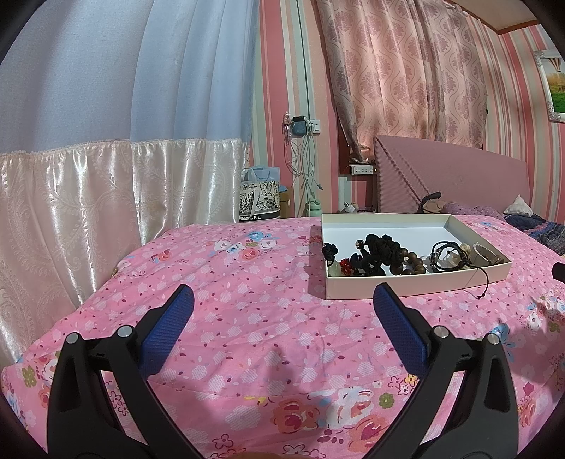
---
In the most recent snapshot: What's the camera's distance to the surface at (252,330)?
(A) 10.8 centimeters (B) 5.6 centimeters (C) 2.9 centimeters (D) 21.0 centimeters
D
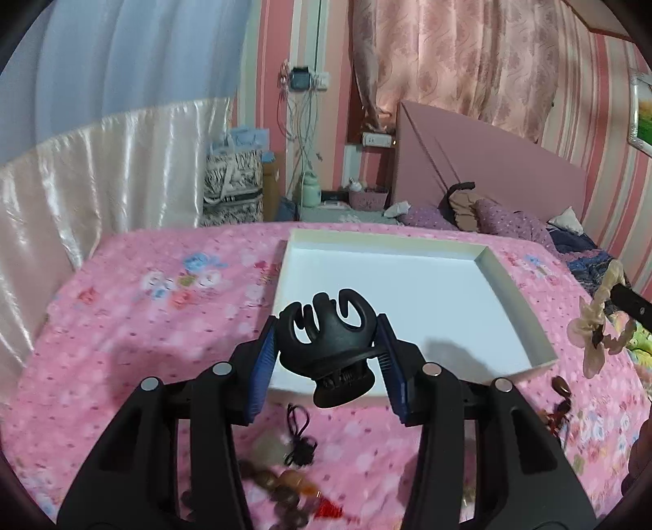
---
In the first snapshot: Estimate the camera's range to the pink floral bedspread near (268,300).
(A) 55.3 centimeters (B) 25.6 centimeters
B
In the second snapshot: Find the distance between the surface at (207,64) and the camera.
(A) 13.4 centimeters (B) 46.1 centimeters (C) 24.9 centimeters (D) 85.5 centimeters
B
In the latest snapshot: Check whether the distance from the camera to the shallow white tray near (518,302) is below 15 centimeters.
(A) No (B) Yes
A
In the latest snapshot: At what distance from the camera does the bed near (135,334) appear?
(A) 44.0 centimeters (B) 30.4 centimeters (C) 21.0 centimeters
C
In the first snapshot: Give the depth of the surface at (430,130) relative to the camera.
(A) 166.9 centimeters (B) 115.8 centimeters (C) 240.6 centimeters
B
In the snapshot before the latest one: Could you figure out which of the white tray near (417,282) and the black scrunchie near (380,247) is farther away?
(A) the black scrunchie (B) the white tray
A
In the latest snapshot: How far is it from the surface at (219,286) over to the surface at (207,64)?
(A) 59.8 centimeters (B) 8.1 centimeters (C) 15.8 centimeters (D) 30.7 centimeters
A
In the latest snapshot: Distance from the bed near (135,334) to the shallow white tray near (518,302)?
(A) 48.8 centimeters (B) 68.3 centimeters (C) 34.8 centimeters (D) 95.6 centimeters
A
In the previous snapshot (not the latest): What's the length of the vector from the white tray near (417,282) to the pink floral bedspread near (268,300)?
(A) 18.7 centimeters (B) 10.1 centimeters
A
